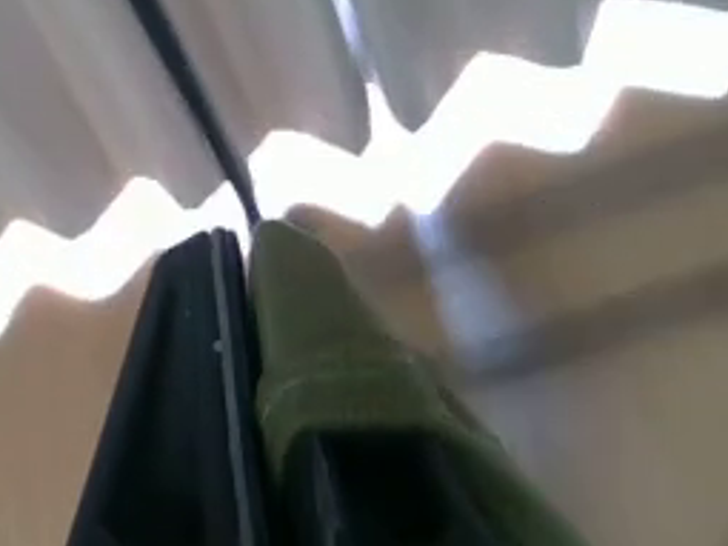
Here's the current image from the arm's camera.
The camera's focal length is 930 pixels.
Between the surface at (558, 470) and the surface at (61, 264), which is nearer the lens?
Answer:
It's the surface at (558, 470).
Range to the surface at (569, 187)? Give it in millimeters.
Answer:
It's 1146 millimetres away.
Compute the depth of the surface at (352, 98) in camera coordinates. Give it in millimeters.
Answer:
The surface at (352, 98) sits about 1157 millimetres away.
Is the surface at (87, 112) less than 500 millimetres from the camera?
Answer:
no
